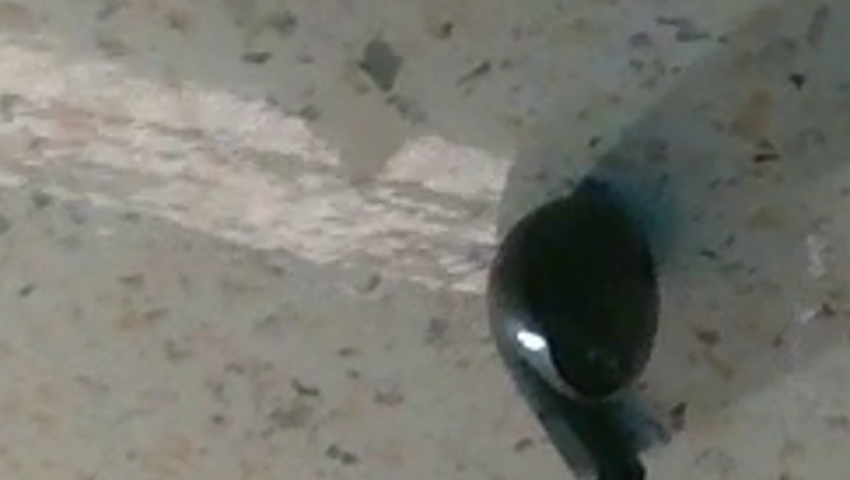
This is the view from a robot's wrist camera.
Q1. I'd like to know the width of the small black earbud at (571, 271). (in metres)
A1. The small black earbud at (571, 271): about 0.012 m.

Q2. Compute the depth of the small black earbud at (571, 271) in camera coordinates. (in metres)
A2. About 0.103 m from the camera.

